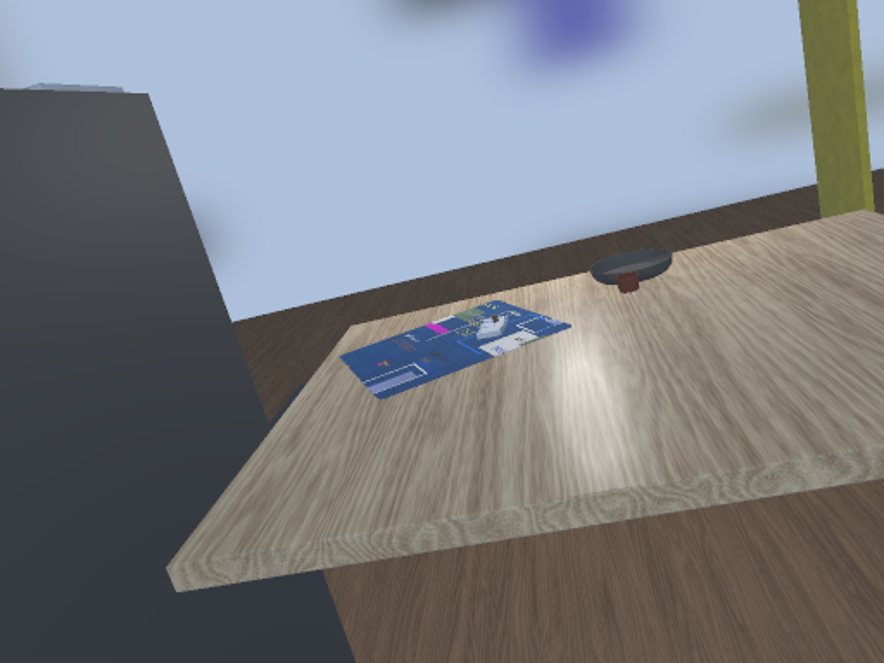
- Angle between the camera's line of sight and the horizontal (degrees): 16°
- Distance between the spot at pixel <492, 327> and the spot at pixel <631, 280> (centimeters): 21.6 cm
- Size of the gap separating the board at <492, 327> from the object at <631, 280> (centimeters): 17.2 cm
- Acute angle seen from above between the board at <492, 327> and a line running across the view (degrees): 76°
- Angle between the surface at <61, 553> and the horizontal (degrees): 90°
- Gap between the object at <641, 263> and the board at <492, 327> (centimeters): 16.6 cm
